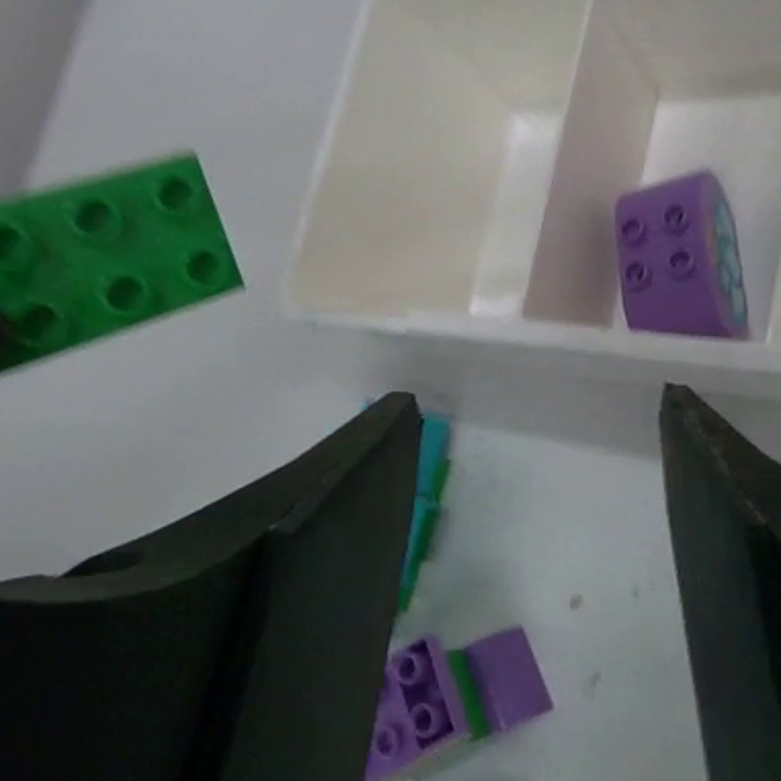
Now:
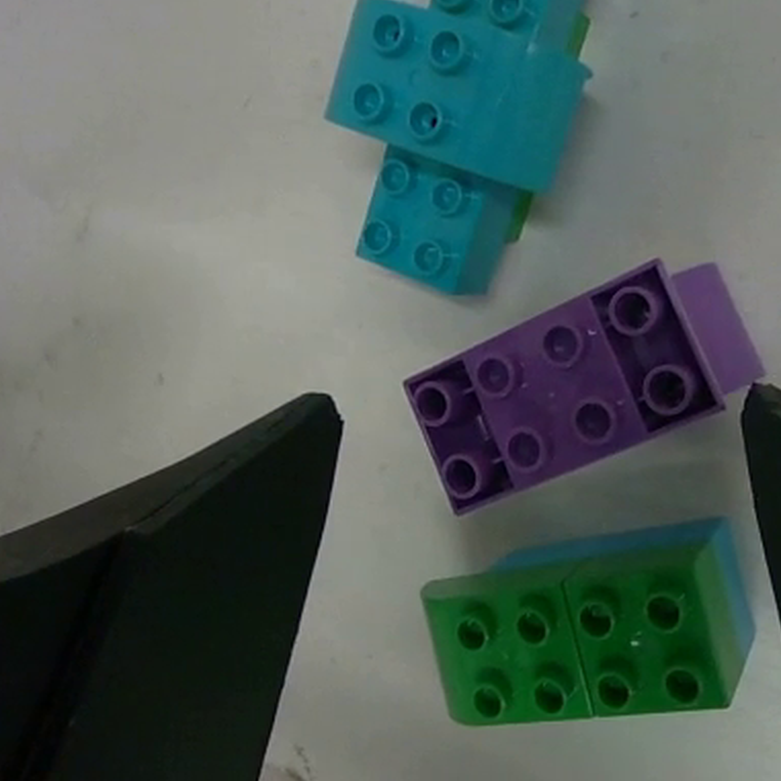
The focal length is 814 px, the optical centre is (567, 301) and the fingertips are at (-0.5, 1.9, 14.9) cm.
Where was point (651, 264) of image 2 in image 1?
[422, 641]
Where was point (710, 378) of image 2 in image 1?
[448, 712]
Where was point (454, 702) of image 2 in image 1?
out of view
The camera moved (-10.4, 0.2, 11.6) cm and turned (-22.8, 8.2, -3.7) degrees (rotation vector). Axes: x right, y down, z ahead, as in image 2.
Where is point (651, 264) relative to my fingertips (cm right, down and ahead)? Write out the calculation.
Same point in image 1: (422, 641)
Lens distortion: small
Corrected for the turn = (422, 641) rotated by (22.8, -8.2, 3.7) degrees = (302, 291)
Shift in x = 302 - 651 = -349 px
Pixels from centre = 302 - 567 = -265 px
Depth = (focal length * move right - pixels from centre * move ahead) / shift = (814 * (-10.4) - (-265) * 11.6) / (-349) = (-8465.6 - (-3074)) / (-349) = -5391.6 / (-349) = 15.4 cm
Right of the camera = (x - centre x) * depth / focal length = (651 - 567) * 15.4 / 814 = 1.6 cm
Down from the camera = (y - centre y) * depth / focal length = (264 - 301) * 15.4 / 814 = -0.7 cm
From the fingertips = (right, down, depth) - fingertips = (1.6, -0.7, 15.4) - (-0.5, 1.9, 14.9) = (2.1, -2.6, 0.5) cm
Would the fingertips close on that exact spot? no
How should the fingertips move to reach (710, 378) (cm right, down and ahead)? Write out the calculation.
Same point in image 1: (448, 712)
Lens distortion: small
Corrected for the turn = (448, 712) rotated by (22.8, -8.2, 3.7) degrees = (329, 353)
Shift in x = 329 - 710 = -381 px
Pixels from centre = 329 - 567 = -238 px
Depth = (focal length * move right - pixels from centre * move ahead) / shift = (814 * (-10.4) - (-238) * 11.6) / (-381) = (-8465.6 - (-2760.8)) / (-381) = -5704.8 / (-381) = 15.0 cm
Right of the camera = (x - centre x) * depth / focal length = (710 - 567) * 15.0 / 814 = 2.6 cm
Down from the camera = (y - centre y) * depth / focal length = (378 - 301) * 15.0 / 814 = 1.4 cm
From the fingertips = (right, down, depth) - fingertips = (2.6, 1.4, 15.0) - (-0.5, 1.9, 14.9) = (3.1, -0.5, 0.1) cm
Would the fingertips close on that exact spot? maybe
